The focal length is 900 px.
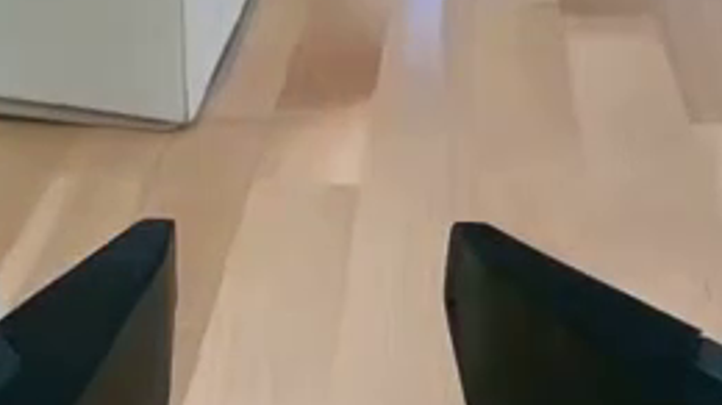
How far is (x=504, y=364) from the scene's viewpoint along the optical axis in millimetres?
93

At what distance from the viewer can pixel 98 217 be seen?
0.385 metres

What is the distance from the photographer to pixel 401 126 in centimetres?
43.8

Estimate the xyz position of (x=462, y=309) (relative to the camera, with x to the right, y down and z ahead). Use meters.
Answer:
(0.010, 0.011, 0.103)

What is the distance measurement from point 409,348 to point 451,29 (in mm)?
232

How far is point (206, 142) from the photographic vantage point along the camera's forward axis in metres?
0.428

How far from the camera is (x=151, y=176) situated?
1.340 ft

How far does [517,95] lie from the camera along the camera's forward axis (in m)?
0.456

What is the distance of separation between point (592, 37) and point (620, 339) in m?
0.446

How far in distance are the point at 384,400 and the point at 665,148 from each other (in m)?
0.189

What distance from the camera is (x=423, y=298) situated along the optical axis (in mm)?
352

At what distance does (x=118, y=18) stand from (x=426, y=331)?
0.639 ft

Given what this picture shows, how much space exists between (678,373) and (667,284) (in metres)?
0.300

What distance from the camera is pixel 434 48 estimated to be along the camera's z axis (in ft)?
1.618

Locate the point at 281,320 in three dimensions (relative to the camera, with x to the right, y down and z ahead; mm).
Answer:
(-31, 44, 342)

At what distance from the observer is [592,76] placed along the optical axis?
46.9cm

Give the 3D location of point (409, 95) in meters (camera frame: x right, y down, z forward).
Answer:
(0.023, -0.054, 0.457)
